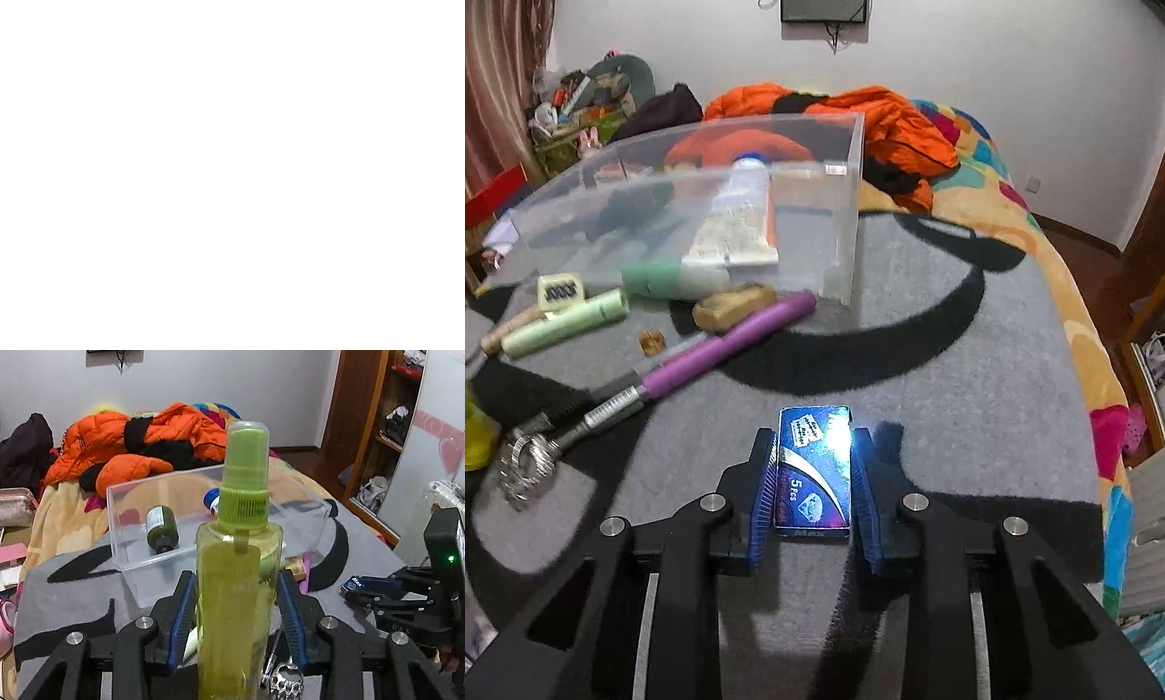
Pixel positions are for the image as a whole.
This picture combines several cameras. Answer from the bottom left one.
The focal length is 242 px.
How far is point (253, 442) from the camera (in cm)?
9.6
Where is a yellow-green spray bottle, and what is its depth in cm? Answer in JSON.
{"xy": [237, 596], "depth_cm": 10.2}
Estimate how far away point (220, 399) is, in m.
1.84
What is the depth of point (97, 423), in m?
0.68
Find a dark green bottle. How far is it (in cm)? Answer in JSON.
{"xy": [161, 531], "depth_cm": 28.6}
